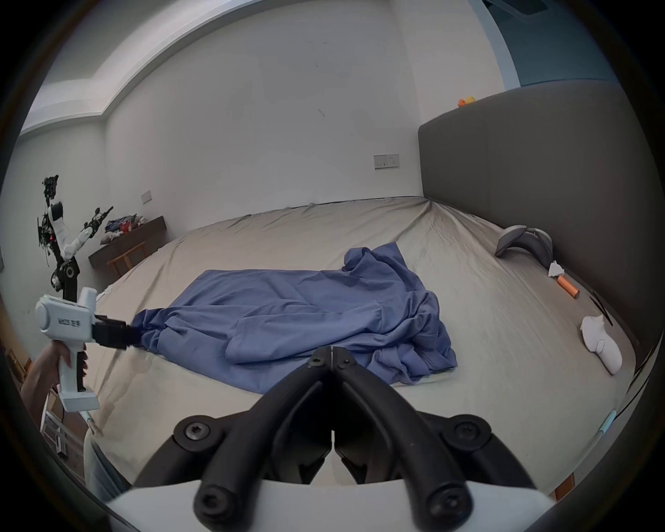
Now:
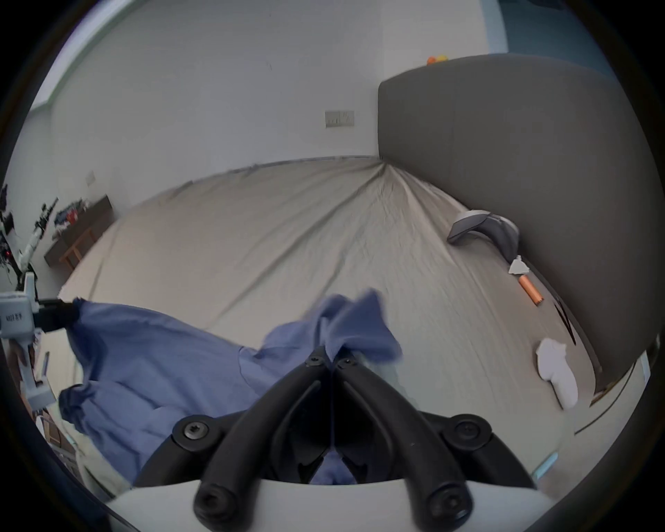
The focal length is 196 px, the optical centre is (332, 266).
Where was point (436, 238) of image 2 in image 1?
[486, 253]
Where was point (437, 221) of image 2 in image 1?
[484, 243]
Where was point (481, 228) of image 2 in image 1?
[521, 242]
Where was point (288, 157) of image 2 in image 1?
[341, 197]
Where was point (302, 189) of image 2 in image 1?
[363, 222]
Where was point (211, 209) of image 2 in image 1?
[280, 236]
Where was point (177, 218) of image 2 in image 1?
[244, 241]
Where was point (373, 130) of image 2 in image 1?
[417, 171]
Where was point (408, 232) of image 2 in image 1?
[462, 251]
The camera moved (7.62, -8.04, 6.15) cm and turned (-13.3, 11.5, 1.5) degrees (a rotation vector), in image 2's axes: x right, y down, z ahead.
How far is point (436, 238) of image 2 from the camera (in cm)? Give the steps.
In image 1: (486, 253)
Lens distortion: too large to triangulate
Estimated depth ~ 40.5 cm
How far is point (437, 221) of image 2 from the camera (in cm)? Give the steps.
In image 1: (484, 243)
Lens distortion: too large to triangulate
Estimated depth ~ 46.1 cm
